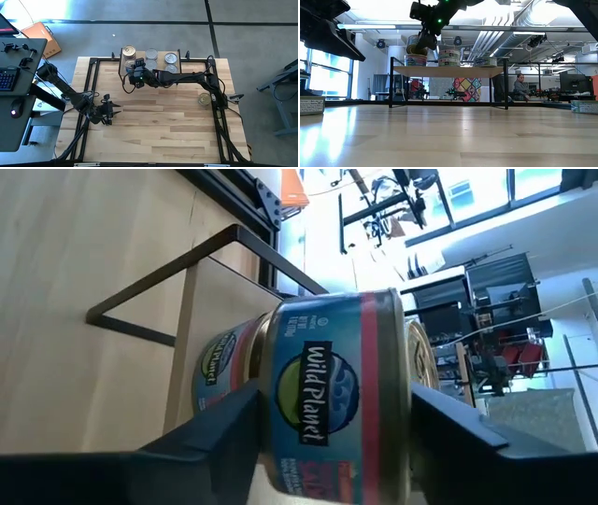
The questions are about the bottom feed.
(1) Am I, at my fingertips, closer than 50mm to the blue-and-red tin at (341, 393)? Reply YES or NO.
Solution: YES
